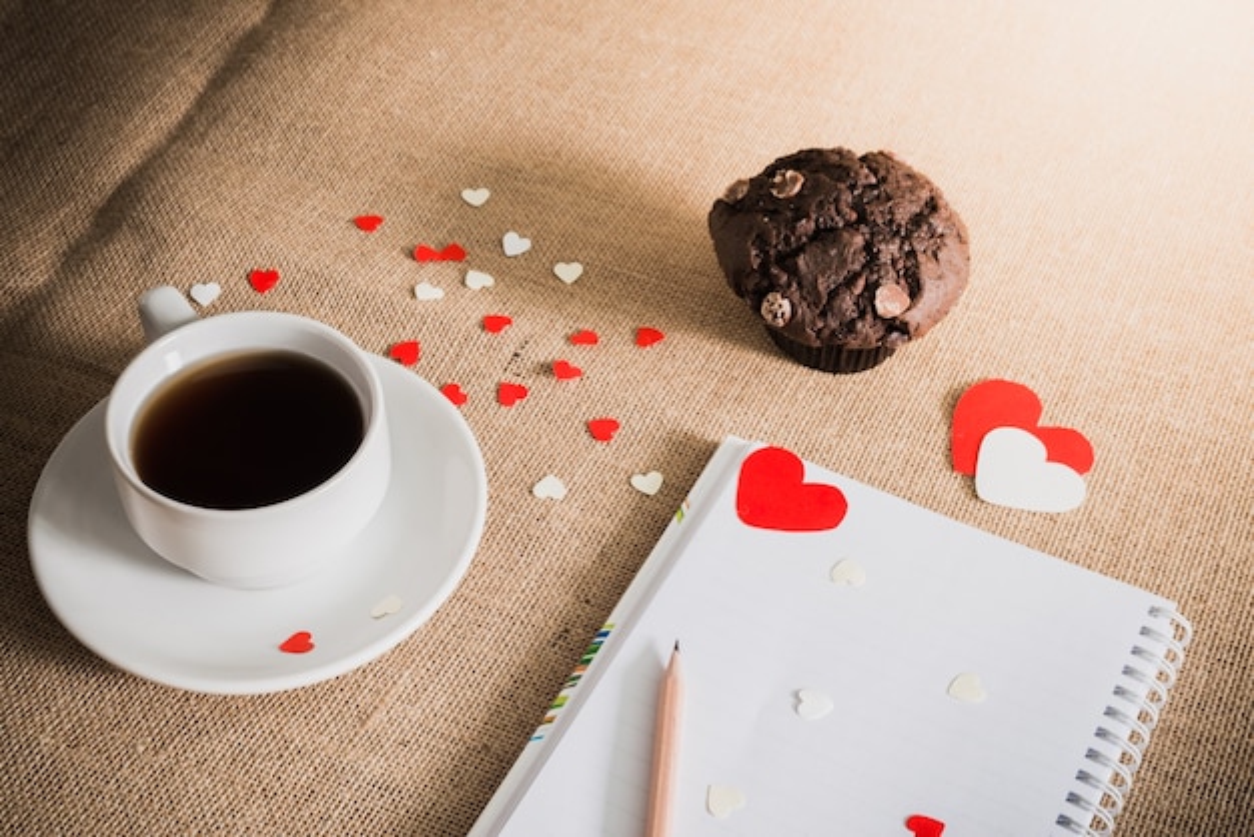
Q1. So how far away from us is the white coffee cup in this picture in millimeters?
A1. Estimated at 563 mm.

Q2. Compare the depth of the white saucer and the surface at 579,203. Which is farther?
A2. The surface at 579,203 lies farther out.

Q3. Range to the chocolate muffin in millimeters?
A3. I'd estimate 654 mm.

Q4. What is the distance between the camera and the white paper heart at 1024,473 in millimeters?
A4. Looks like 657 mm.

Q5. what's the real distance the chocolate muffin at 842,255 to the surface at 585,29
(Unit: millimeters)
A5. 216 mm or so.

